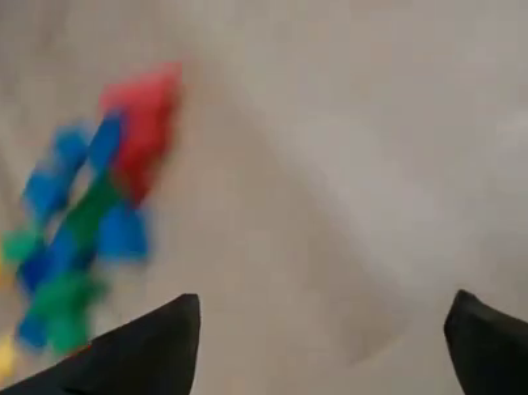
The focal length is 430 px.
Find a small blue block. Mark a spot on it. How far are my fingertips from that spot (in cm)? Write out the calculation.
Where the fingertips would meet: pixel (328, 309), depth ≈ 10.9 cm
Small blue block: pixel (105, 144), depth ≈ 33.5 cm
Forward = object depth - fingertip depth = 33.5 - 10.9 = 22.6 cm
Right of the fingertips ≈ -15.5 cm
Down from the fingertips ≈ -9.2 cm
Total distance = sqrt(forward^2 + right^2 + down^2) = sqrt(22.6^2 + (-15.5)^2 + (-9.2)^2) = 28.9 cm
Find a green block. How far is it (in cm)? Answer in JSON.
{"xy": [101, 196], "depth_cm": 32.5}
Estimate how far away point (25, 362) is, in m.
0.40
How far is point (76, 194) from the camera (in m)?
0.37
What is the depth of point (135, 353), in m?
0.07
